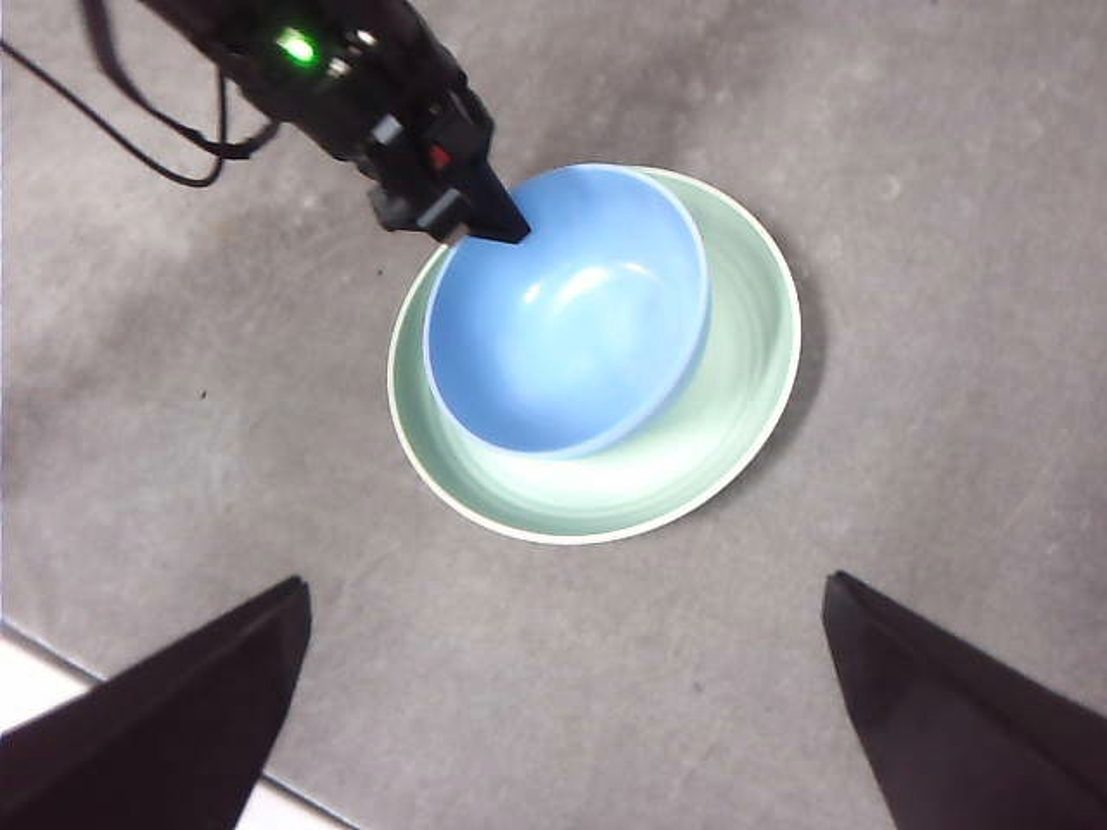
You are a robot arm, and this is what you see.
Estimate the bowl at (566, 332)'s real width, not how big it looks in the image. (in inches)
5.6in
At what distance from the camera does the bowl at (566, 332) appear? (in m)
0.394m
